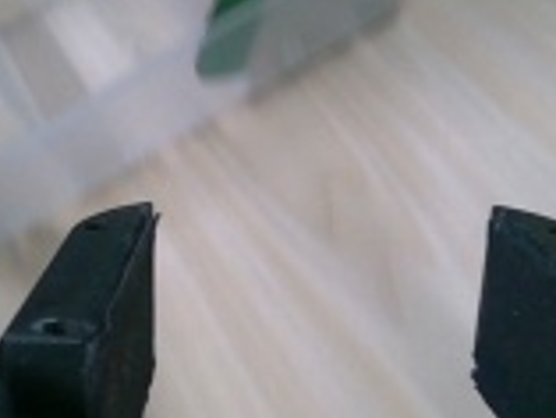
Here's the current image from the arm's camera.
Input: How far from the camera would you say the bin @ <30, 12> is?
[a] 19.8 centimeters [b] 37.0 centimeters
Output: b
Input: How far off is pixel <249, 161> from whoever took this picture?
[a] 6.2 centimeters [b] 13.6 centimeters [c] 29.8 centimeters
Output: c
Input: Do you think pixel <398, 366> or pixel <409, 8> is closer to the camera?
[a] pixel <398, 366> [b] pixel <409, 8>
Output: a
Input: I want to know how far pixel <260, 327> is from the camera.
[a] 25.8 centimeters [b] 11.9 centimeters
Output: a
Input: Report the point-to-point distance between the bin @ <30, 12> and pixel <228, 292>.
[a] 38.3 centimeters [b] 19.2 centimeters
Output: b
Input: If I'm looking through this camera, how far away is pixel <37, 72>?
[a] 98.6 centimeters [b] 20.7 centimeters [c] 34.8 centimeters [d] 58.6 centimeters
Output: c
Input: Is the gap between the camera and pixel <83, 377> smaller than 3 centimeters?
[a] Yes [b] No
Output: b
